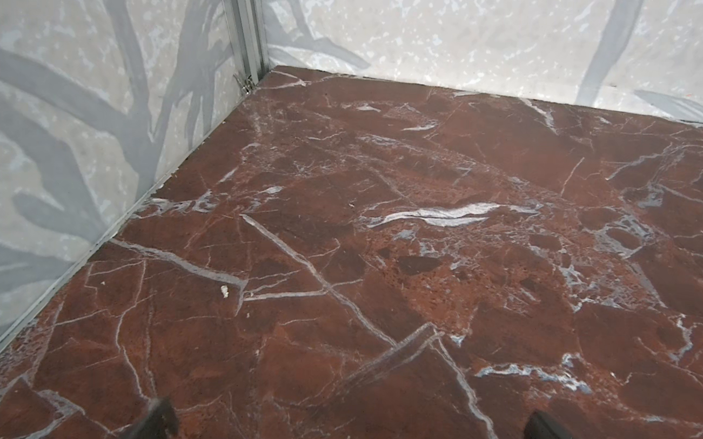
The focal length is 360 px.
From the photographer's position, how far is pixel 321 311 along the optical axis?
211 mm

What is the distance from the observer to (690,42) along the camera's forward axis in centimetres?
34.9

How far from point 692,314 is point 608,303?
45 millimetres

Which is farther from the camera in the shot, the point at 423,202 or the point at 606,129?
the point at 606,129

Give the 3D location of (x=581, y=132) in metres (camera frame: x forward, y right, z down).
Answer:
(0.337, 0.210, -0.074)

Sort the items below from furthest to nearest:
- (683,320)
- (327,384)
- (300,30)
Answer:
1. (300,30)
2. (683,320)
3. (327,384)

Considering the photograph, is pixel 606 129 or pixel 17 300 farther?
pixel 606 129

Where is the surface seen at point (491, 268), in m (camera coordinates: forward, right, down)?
(0.233, 0.089, 0.029)

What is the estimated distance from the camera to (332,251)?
0.794 ft

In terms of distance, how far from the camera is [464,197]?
0.916ft

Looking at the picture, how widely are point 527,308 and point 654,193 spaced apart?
0.16 m

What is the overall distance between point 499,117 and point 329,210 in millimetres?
199

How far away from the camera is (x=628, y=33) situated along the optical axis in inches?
14.12

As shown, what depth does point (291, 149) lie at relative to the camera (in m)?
0.32

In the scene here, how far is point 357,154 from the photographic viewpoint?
0.32 m

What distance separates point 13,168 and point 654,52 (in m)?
0.55

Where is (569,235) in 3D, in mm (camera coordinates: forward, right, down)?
(253, 150, 11)

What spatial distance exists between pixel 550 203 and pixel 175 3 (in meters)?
0.37

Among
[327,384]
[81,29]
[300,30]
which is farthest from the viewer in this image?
[300,30]

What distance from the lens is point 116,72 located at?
0.985ft

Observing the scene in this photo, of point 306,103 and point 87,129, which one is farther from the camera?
point 306,103

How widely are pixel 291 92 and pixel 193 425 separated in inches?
12.38

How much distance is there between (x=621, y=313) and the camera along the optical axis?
21.1 cm
